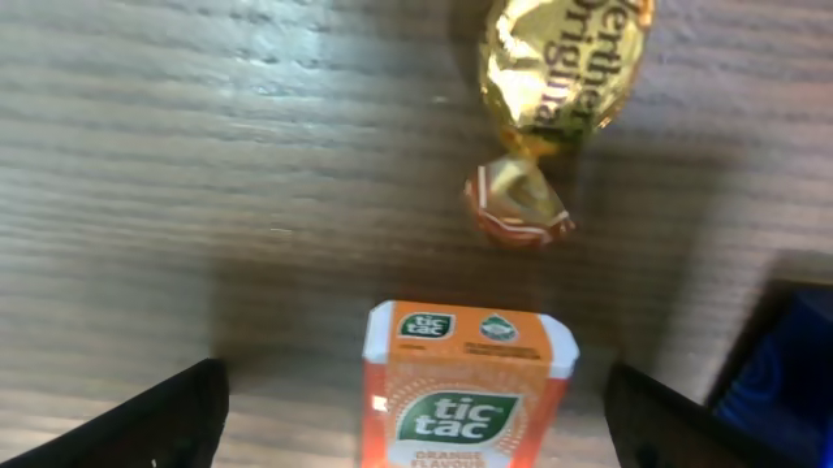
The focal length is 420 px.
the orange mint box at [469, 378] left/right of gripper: right
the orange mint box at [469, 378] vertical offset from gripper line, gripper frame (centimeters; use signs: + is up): +1.7
